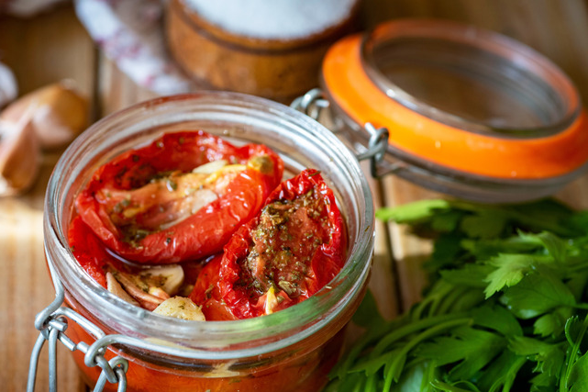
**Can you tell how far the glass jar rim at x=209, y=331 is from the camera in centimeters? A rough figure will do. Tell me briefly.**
About 26 cm.

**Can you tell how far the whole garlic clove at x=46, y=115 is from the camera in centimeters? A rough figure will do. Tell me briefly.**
About 36 cm.

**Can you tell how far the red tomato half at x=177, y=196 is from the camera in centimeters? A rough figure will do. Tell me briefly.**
About 29 cm.

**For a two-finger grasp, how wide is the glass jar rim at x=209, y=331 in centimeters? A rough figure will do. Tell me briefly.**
Best guess: 8 cm.

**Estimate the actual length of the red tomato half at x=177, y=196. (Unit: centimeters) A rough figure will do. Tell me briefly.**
6 cm end to end.

